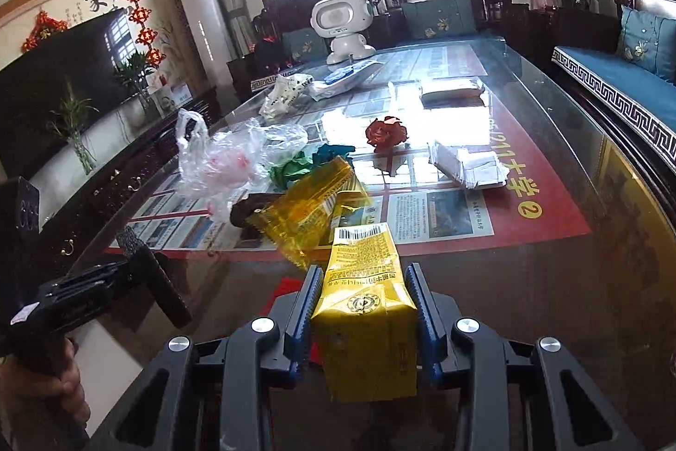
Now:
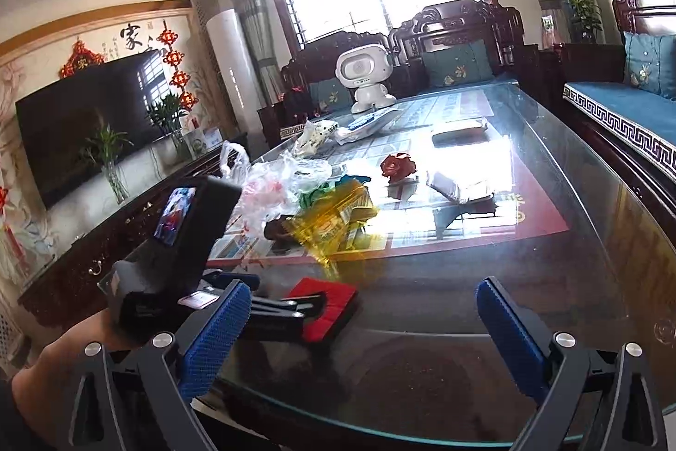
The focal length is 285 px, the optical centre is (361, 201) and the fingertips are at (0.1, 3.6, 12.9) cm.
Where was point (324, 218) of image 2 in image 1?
[303, 206]
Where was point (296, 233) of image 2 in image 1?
[268, 230]
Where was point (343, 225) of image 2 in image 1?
[326, 214]
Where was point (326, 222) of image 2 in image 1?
[304, 211]
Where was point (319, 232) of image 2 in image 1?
[296, 222]
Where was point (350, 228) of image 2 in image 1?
[334, 216]
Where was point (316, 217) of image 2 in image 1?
[292, 205]
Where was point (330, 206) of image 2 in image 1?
[310, 193]
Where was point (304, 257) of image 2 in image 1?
[278, 253]
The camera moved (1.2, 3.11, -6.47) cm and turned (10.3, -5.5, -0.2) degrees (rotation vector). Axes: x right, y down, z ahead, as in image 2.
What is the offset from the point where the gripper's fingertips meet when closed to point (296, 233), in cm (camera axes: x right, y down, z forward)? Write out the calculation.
In image 1: (268, 230)
Lens distortion: small
Corrected for the turn = (268, 230) rotated by (-10.3, 5.5, 0.2) degrees = (295, 282)
Parallax in y = 282 - 233 = 49 px
Pixels from centre = 282 - 201 = 81 px
Depth = (focal length * move down - pixels from centre * move ahead) / parallax = (285 * 3.11 - 81 * (-6.47)) / 49 = (886.35 - (-524.07)) / 49 = 1410.42 / 49 = 28.8 cm
Right of the camera = (x - centre x) * depth / focal length = (296 - 361) * 28.8 / 285 = -6.6 cm
Down from the camera = (y - centre y) * depth / focal length = (233 - 201) * 28.8 / 285 = 3.2 cm
From the fingertips = (right, down, depth) - fingertips = (-6.6, 3.2, 28.8) - (0.1, 3.6, 12.9) = (-6.7, -0.4, 15.9) cm
If I closed now, would that point be between the fingertips? no
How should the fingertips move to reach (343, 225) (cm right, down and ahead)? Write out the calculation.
In image 1: (326, 214)
Lens distortion: small
Corrected for the turn = (326, 214) rotated by (-10.3, 5.5, 0.2) degrees = (353, 266)
Parallax in y = 266 - 225 = 41 px
Pixels from centre = 266 - 201 = 65 px
Depth = (focal length * move down - pixels from centre * move ahead) / parallax = (285 * 3.11 - 65 * (-6.47)) / 41 = (886.35 - (-420.55)) / 41 = 1306.9 / 41 = 31.9 cm
Right of the camera = (x - centre x) * depth / focal length = (343 - 361) * 31.9 / 285 = -2.0 cm
Down from the camera = (y - centre y) * depth / focal length = (225 - 201) * 31.9 / 285 = 2.7 cm
From the fingertips = (right, down, depth) - fingertips = (-2.0, 2.7, 31.9) - (0.1, 3.6, 12.9) = (-2.1, -0.9, 19.0) cm
If I closed now, would that point be between the fingertips? no
